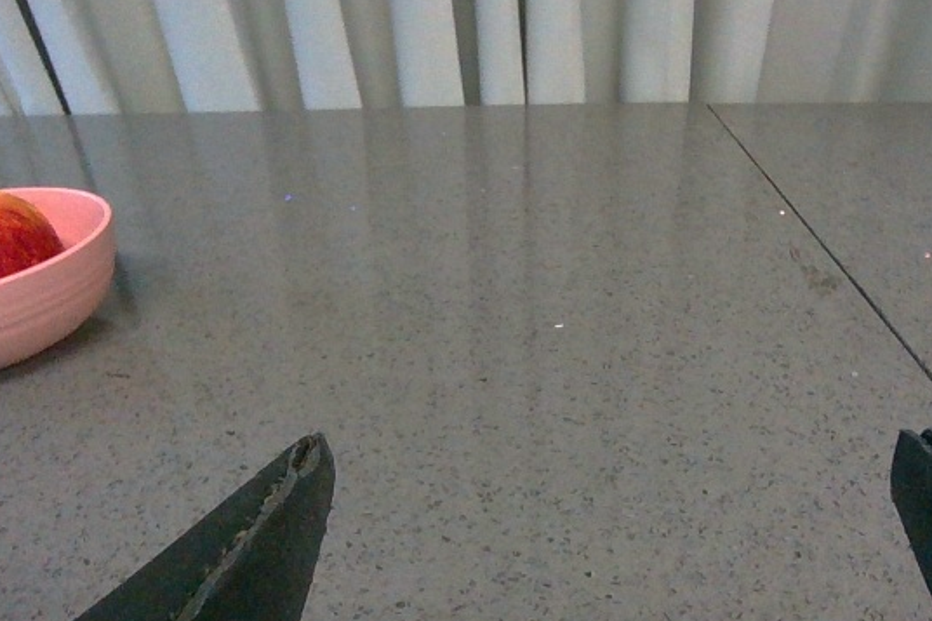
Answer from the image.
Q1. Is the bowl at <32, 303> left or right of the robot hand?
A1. Left

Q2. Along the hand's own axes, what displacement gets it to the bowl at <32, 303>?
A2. Left 22.9 centimeters / down 8.4 centimeters / forward 18.1 centimeters

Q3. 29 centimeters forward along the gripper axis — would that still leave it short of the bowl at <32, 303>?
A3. Nope

